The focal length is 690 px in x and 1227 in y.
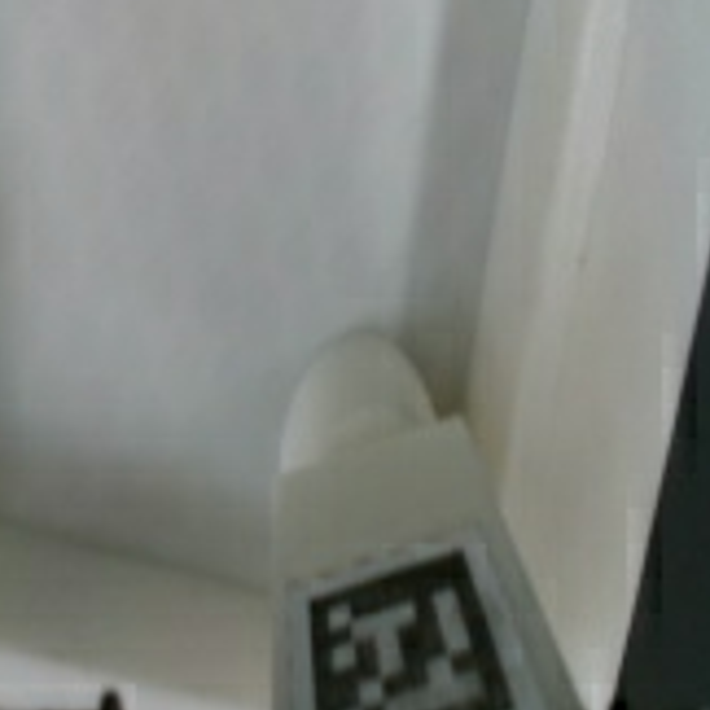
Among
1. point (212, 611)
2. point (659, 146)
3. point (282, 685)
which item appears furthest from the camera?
point (212, 611)

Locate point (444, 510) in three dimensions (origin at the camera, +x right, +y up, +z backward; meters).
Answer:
(0.011, -0.011, -0.088)

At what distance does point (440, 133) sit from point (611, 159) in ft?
0.108

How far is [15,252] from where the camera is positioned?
0.417 feet

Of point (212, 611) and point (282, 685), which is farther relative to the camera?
point (212, 611)

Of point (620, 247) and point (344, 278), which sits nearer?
point (620, 247)

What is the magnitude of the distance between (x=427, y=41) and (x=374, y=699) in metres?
0.080

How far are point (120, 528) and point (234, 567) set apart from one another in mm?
23

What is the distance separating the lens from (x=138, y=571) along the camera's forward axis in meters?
0.135

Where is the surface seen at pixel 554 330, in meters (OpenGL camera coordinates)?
(0.032, 0.002, -0.113)

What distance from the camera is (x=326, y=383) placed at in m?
0.127

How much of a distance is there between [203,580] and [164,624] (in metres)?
0.012

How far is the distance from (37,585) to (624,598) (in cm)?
10.6

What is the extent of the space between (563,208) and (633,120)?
0.012m

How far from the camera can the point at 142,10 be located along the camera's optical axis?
0.123m

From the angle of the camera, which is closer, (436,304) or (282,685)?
(282,685)

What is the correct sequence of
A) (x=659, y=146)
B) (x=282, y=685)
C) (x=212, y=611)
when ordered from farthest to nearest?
(x=212, y=611)
(x=659, y=146)
(x=282, y=685)

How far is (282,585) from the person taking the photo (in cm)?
8.5

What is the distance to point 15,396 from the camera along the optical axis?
13.1cm

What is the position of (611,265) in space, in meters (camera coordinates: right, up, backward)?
(0.040, 0.008, -0.112)

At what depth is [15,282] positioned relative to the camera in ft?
0.420

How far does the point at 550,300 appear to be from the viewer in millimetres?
112

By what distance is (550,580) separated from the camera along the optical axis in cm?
12.0
